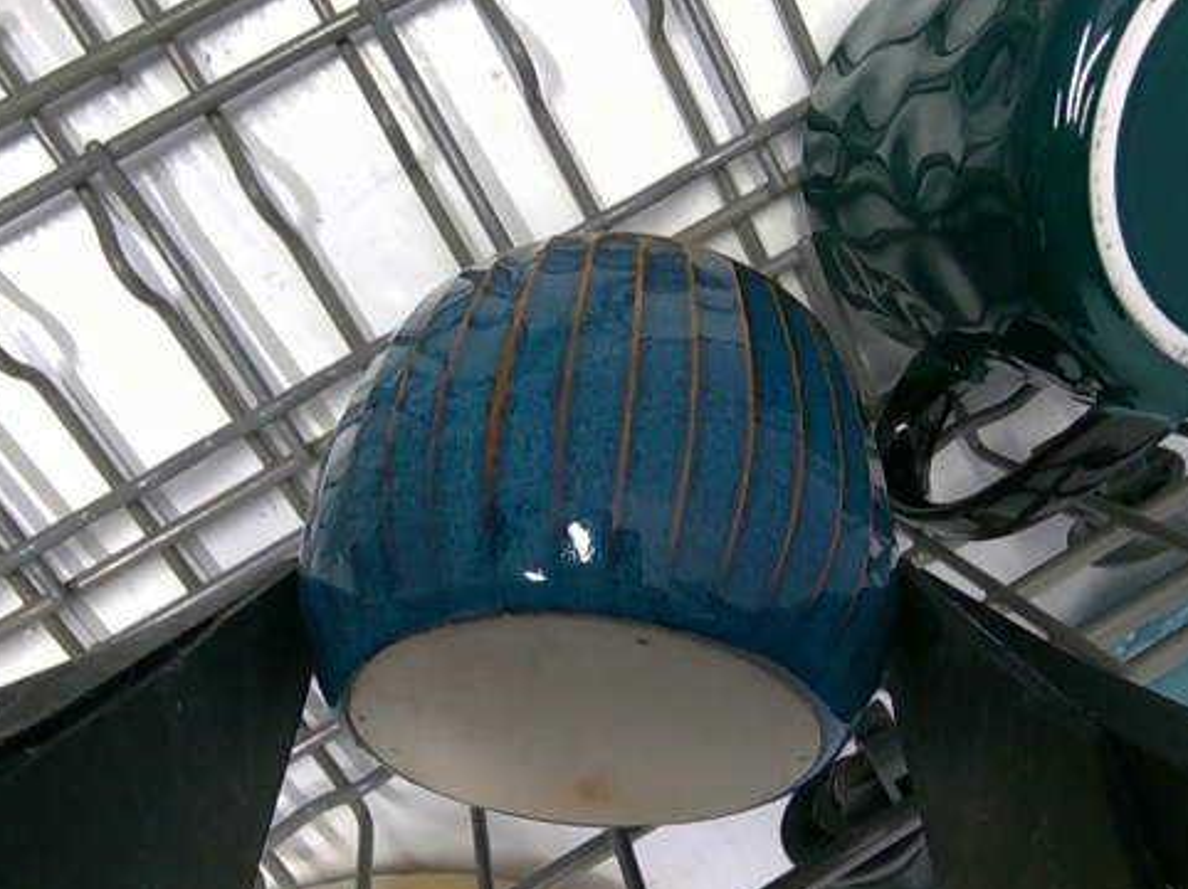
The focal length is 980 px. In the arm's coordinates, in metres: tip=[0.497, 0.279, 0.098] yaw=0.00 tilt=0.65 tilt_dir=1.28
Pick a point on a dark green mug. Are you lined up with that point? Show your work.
Dark green mug: pixel (1102, 141)
Where the gripper would land if it went straight down: (597, 584)
Error right in the image ~ 0.065 m
Error up in the image ~ 0.064 m
Image right, in the arm's axes = (cos(yaw), sin(yaw)) = (cos(0.00), sin(0.00)) = (1.000, 0.000)
Image up, in the arm's axes = (-sin(yaw), cos(yaw)) = (0.000, 1.000)
Move = error right * image right + error up * image up = 0.065 * (1.000, 0.000) + 0.064 * (0.000, 1.000) = (0.065, 0.064) m
Goal = tip + move = (0.497, 0.279) + (0.065, 0.064) = (0.562, 0.343) m
Length of the move = sqrt(0.065**2 + 0.064**2) = 0.091 m
Lined up (within 0.02 m)? 0.091 >= 0.02, so no
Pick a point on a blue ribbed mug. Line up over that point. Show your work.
Blue ribbed mug: pixel (598, 556)
Where the gripper would land if it went straight down: (597, 584)
Error right in the image ~ -0.006 m
Error up in the image ~ 0.018 m
Image right, in the arm's axes = (cos(yaw), sin(yaw)) = (cos(0.00), sin(0.00)) = (1.000, 0.000)
Image up, in the arm's axes = (-sin(yaw), cos(yaw)) = (0.000, 1.000)
Move = error right * image right + error up * image up = -0.006 * (1.000, 0.000) + 0.018 * (0.000, 1.000) = (-0.006, 0.018) m
Goal = tip + move = (0.497, 0.279) + (-0.006, 0.018) = (0.491, 0.297) m
Length of the move = sqrt((-0.006)**2 + 0.018**2) = 0.019 m
Already lined up (within 0.02 m)? 0.019 < 0.02, so yes
